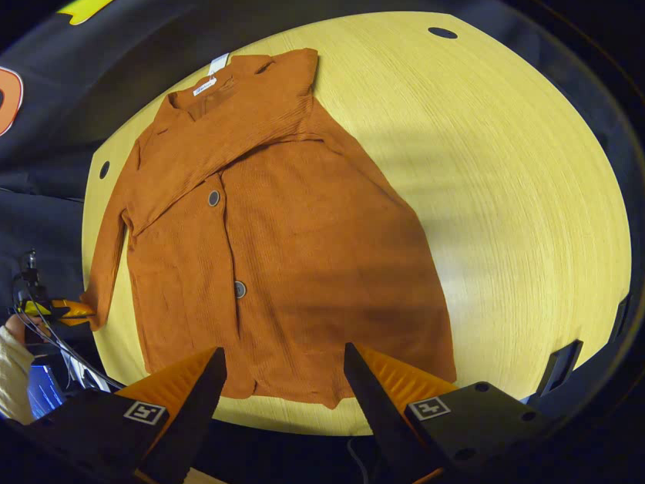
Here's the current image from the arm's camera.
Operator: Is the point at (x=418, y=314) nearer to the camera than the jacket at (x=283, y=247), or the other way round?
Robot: the point at (x=418, y=314)
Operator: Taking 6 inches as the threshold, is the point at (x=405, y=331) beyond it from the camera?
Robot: yes
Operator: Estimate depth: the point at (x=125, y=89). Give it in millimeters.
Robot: 314 millimeters
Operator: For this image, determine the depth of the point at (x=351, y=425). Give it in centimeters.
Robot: 22.4 centimeters
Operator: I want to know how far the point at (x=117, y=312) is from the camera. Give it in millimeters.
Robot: 371 millimeters
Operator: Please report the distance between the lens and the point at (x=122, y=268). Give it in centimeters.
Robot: 36.9 centimeters
